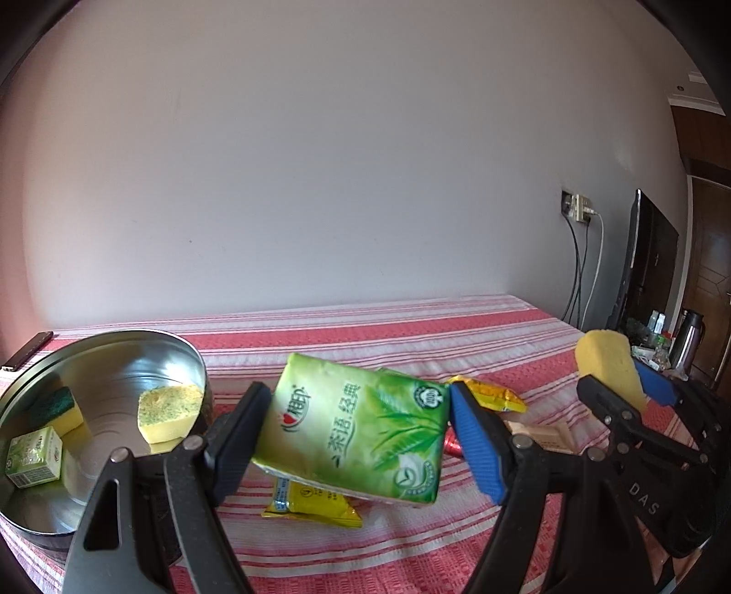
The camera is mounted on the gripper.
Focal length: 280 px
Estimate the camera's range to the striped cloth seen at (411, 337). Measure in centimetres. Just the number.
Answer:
39.0
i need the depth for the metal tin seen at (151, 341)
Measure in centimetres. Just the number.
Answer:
23.5
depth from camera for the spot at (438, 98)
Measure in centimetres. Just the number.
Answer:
41.0
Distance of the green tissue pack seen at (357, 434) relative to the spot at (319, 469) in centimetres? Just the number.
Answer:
1.8
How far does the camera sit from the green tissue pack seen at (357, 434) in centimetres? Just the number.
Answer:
9.1
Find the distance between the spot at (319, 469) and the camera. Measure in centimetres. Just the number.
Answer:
8.3
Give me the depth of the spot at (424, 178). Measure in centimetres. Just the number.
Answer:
46.8
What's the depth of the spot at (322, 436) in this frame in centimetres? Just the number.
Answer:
9.0
